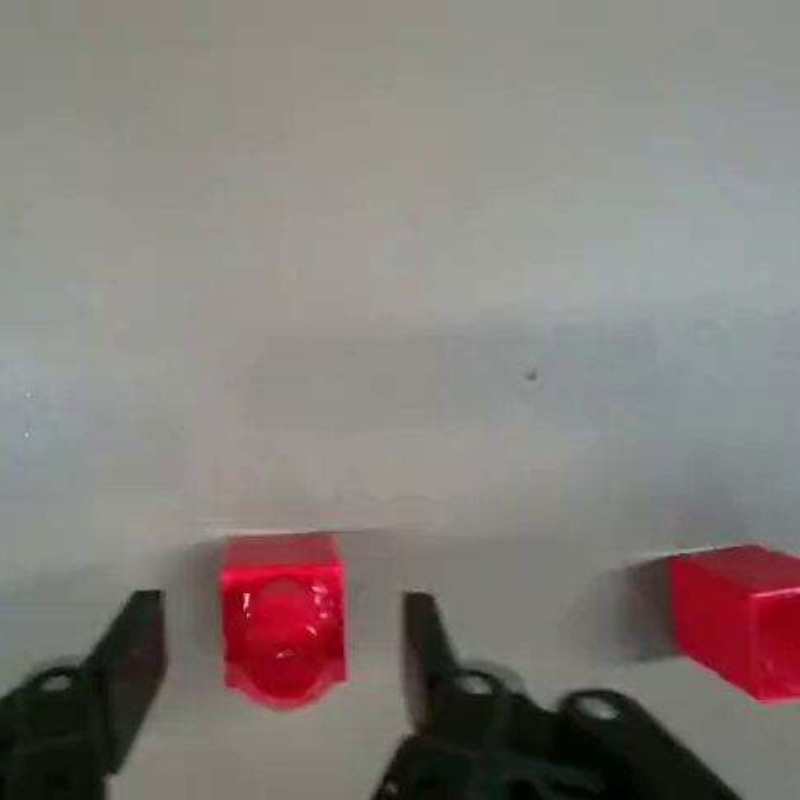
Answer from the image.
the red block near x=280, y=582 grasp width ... 31 mm
